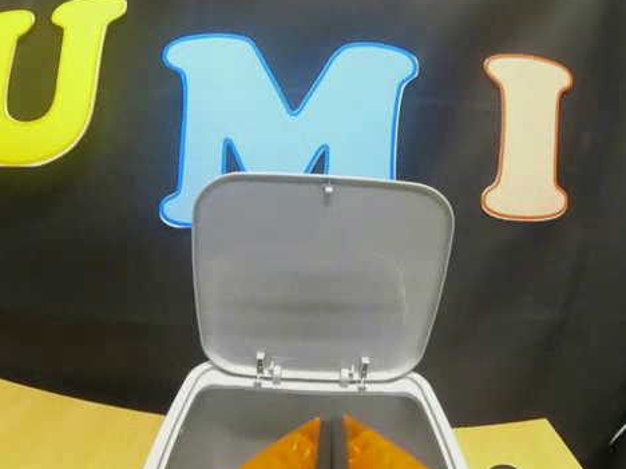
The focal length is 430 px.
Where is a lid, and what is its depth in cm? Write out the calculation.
Location: (320, 246)
Edge pixels: (194, 273), (443, 281)
Apparent size = √((443 − 194)² + (281 − 273)²) = 249 px
Physical size ≈ 19.7 cm
Depth = focal length × physical size / apparent size = 430 × 19.7 / 249 = 34.0 cm
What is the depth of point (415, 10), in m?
0.523
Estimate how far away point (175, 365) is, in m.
0.595
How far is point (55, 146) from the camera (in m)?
0.498
